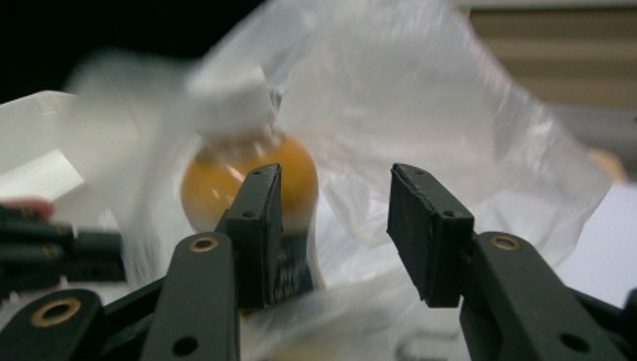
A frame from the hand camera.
the point at (98, 53) distance to camera - 1229 millimeters
viewer distance to the point at (567, 45) - 1144 millimeters
depth to the point at (80, 250) - 164 millimeters
camera-to-point at (166, 304) distance - 54 millimeters
